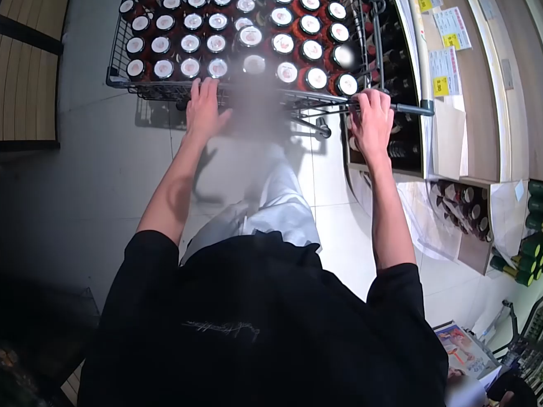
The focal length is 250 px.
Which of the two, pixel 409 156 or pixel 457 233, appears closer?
pixel 409 156

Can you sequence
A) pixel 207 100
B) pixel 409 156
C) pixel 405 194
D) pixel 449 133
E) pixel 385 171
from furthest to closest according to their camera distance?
pixel 405 194 → pixel 409 156 → pixel 449 133 → pixel 207 100 → pixel 385 171

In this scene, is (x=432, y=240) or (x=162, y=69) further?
(x=432, y=240)

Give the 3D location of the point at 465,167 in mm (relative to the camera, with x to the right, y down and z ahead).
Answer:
(626, -101, 633)

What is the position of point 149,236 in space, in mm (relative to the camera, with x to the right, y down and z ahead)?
(-178, 51, 342)

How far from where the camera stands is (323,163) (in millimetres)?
1454

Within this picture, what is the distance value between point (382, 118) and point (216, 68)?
0.438 m

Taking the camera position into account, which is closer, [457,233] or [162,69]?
[162,69]

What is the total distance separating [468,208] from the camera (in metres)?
0.652

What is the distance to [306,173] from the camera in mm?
1460

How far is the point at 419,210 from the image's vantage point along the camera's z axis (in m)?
0.871

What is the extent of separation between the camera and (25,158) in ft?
4.380

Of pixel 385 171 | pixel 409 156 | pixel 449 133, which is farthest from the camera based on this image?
pixel 409 156

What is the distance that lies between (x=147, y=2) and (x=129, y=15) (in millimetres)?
85

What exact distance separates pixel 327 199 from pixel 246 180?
50.2 cm

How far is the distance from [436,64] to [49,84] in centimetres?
221.5

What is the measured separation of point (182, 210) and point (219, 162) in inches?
41.98

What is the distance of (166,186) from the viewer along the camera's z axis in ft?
1.266

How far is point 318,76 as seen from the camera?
52.9 centimetres

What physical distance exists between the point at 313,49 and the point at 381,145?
27.8 cm

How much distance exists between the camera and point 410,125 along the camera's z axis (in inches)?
28.12

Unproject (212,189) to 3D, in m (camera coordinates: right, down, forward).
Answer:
(-0.354, -0.086, 1.507)

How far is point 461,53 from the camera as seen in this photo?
516 mm
